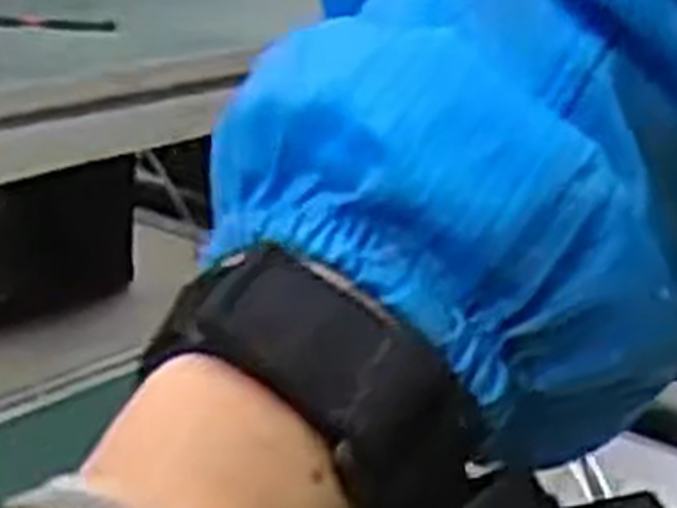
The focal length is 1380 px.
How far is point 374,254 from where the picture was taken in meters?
0.238

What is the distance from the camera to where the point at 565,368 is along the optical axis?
25.2 cm

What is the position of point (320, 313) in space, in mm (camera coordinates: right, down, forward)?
(-3, 10, 230)

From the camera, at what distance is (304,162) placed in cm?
24.6

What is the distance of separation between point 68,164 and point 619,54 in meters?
0.615

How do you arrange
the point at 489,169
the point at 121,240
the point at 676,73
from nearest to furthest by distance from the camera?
1. the point at 489,169
2. the point at 676,73
3. the point at 121,240

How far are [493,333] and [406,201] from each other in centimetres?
2.9

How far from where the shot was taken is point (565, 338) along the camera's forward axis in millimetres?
246

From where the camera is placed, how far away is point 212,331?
22.4 centimetres

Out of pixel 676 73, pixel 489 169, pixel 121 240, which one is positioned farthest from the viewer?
pixel 121 240

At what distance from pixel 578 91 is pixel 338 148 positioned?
0.046 meters

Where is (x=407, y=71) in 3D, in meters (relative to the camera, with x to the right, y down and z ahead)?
(0.012, -0.031, 0.238)

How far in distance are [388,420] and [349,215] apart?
0.120 ft

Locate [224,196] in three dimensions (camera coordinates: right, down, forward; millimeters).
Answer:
(-22, -11, 267)

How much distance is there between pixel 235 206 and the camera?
0.263m

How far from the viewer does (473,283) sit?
0.238 metres

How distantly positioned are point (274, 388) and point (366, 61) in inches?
2.43

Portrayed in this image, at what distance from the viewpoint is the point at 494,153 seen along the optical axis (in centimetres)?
23.4

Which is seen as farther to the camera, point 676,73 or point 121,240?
point 121,240

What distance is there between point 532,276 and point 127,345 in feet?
4.124

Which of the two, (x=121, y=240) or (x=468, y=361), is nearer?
(x=468, y=361)

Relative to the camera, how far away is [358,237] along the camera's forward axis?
238 millimetres
